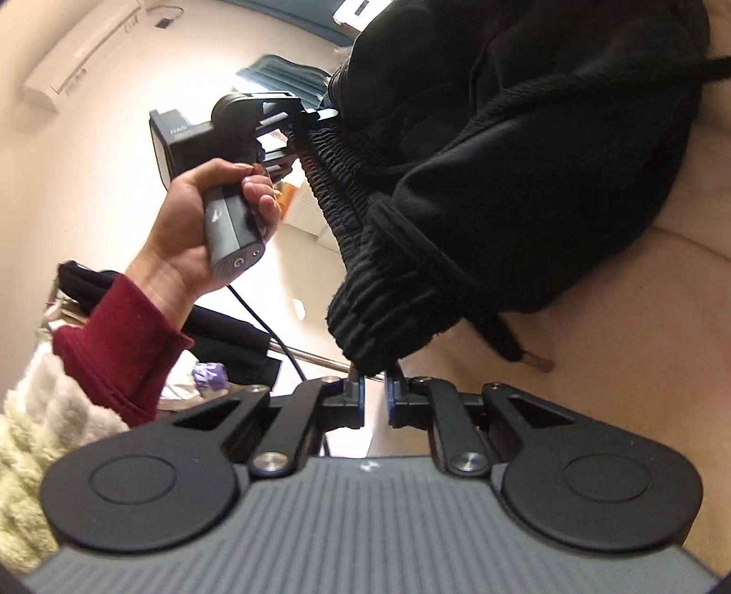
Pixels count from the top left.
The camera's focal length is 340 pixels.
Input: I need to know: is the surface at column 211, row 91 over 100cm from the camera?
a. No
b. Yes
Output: b
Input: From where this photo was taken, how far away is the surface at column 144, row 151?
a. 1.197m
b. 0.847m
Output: a
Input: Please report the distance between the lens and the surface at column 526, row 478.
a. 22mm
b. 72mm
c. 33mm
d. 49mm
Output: d
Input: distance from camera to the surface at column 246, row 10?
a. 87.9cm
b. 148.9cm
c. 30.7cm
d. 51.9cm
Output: b
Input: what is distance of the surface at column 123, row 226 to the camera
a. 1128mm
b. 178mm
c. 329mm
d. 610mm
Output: a
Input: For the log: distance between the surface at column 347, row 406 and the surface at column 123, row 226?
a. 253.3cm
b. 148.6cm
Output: b
